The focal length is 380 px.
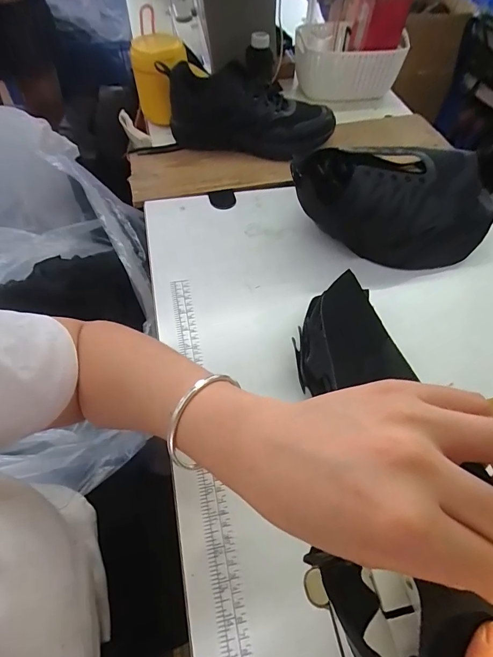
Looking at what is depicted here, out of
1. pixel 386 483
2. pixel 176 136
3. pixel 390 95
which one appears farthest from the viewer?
pixel 390 95

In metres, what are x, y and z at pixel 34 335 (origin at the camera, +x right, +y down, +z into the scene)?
(-0.153, 0.005, 0.276)

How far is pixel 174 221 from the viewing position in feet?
1.83

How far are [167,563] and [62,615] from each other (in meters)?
0.26

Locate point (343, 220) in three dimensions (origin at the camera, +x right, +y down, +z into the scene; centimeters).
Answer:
(12.1, -13.5, 47.8)

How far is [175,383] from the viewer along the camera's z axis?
27.7cm

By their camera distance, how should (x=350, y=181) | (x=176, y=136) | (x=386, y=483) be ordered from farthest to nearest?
(x=176, y=136), (x=350, y=181), (x=386, y=483)

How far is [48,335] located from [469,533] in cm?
28.0

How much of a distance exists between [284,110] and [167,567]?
68.5 centimetres

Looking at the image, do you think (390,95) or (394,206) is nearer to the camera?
(394,206)

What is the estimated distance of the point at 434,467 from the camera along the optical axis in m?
0.14

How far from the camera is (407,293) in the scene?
49.6 centimetres

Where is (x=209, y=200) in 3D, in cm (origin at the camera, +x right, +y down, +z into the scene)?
(-5.6, -19.6, 58.5)

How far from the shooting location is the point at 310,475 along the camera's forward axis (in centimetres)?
16.1

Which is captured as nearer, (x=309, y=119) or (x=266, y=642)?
(x=266, y=642)

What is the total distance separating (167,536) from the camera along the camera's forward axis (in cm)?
51.0

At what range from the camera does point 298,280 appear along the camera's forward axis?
0.50 metres

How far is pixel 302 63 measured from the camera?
765 millimetres

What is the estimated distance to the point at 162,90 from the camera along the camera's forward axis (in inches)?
29.33

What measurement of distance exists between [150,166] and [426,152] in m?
0.43

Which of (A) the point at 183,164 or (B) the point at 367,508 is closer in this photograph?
(B) the point at 367,508

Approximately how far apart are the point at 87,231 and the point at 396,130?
56.6 centimetres

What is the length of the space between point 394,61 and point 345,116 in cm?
12.5
